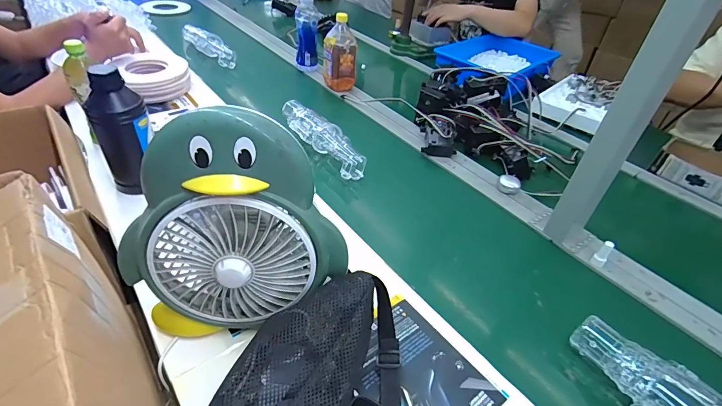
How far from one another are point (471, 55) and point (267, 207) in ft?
4.23

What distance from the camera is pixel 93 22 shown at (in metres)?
0.91

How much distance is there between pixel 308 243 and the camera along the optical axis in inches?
17.41

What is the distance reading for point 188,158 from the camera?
37.5 centimetres

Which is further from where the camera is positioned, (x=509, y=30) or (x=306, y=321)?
(x=509, y=30)

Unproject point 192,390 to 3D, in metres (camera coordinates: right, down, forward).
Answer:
(-0.200, 0.222, 0.451)

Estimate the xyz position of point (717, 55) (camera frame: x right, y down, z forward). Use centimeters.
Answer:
(105.0, -43.5, 112.2)

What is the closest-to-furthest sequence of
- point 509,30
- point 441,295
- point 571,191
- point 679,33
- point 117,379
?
point 117,379 < point 679,33 < point 571,191 < point 441,295 < point 509,30

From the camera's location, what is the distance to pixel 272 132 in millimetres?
382

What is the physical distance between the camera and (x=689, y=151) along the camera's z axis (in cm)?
93.0

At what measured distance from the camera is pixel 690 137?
50.00 inches

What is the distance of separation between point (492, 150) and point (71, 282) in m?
0.83

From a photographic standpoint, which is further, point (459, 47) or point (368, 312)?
point (459, 47)

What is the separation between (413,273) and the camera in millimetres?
1087

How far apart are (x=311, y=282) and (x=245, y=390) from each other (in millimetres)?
135

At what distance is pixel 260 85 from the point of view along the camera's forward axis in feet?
4.96

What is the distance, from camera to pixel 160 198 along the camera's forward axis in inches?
15.57

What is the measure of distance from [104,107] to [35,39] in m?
0.79

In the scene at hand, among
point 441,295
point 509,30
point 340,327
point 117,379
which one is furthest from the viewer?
point 509,30

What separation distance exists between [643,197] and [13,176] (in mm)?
1273

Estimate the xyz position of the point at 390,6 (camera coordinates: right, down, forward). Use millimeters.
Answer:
(164, -1099, 2131)

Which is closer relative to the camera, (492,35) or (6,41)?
(6,41)

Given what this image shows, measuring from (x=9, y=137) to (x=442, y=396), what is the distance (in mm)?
993
